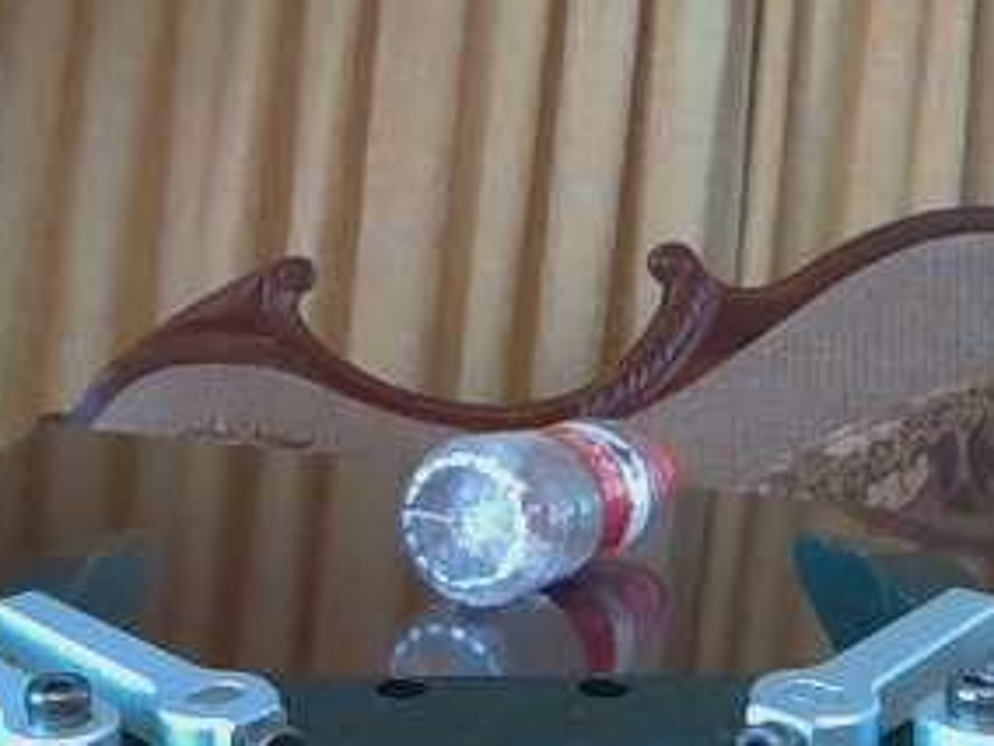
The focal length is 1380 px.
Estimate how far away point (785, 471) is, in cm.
183.7
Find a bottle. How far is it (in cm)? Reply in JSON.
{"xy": [516, 509], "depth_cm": 50.9}
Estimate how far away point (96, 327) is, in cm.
253.3
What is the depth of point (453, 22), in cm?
253.5
